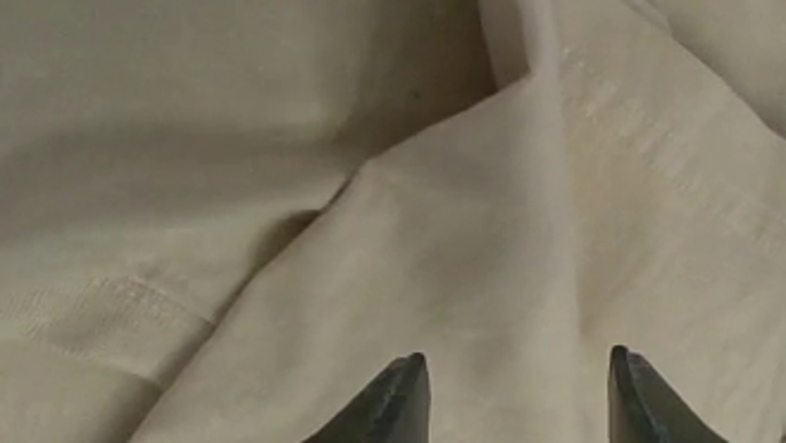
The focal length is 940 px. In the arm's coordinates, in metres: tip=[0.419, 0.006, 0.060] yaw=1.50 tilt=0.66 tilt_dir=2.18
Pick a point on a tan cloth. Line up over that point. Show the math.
Tan cloth: pixel (241, 127)
Going straight down, the gripper lands at: (392, 253)
Gap right in the image ≈ -0.024 m
Gap up in the image ≈ 0.028 m
Image right, in the arm's axes = (cos(yaw), sin(yaw)) = (cos(1.50), sin(1.50)) = (0.071, 0.997)
Image up, in the arm's axes = (-sin(yaw), cos(yaw)) = (-0.997, 0.071)
Move = gap right · image right + gap up · image up = -0.024 · (0.071, 0.997) + 0.028 · (-0.997, 0.071) = (-0.030, -0.022) m
New position = tip + move = (0.419, 0.006) + (-0.030, -0.022) = (0.389, -0.016) m
Length of the move = √((-0.030)² + (-0.022)²) = 0.037 m
Lined up before the move (within 0.02 m)? 0.037 ≥ 0.02, so no
